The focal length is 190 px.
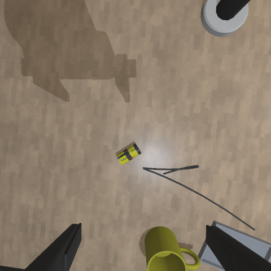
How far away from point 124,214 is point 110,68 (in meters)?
0.337

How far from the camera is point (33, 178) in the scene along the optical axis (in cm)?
43.1

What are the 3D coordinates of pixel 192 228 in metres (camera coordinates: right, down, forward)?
(0.130, 0.215, 0.443)

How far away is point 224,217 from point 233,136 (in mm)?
185

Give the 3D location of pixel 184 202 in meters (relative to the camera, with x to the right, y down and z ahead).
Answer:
(0.112, 0.154, 0.439)

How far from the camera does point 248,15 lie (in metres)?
0.414

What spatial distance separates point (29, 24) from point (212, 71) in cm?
41.8

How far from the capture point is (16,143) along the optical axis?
42.5 centimetres

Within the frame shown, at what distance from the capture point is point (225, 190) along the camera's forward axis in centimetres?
43.8

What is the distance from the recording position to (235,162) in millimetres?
435

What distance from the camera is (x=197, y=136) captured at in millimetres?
430

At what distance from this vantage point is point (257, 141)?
0.432 m

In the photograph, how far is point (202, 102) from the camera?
42.5 centimetres

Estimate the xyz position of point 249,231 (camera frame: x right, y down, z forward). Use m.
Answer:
(0.259, 0.218, 0.445)

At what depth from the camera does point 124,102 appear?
0.422 metres
